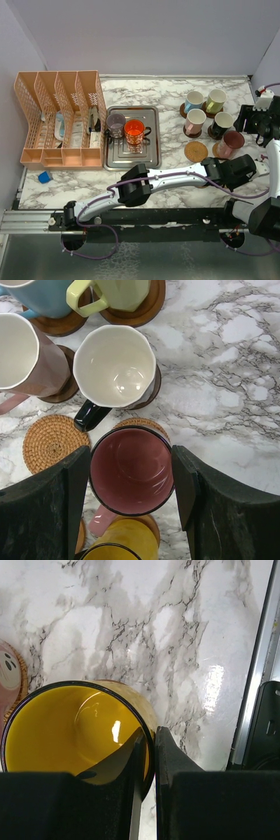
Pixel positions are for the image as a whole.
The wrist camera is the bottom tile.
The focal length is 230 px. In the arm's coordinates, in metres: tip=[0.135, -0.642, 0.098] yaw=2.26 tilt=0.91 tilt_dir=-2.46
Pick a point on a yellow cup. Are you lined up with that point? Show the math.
Yellow cup: at (73, 728)
Spot straight below the gripper: (151, 731)
Error right in the picture ≈ -0.065 m
Error up in the picture ≈ 0.000 m
Picture right, in the arm's axes = (cos(yaw), sin(yaw)) = (cos(2.26), sin(2.26)) = (-0.636, 0.772)
Picture up, in the arm's axes = (-sin(yaw), cos(yaw)) = (-0.772, -0.636)
Move = error right * picture right + error up * picture up = -0.065 * (-0.636, 0.772) + 0.000 * (-0.772, -0.636) = (0.041, -0.050) m
New position = tip + move = (0.135, -0.642) + (0.041, -0.050) = (0.176, -0.692) m
Distance to move = sqrt(0.041^2 + (-0.050)^2) = 0.065 m
Lined up (within 0.02 m)? 0.065 >= 0.02, so no
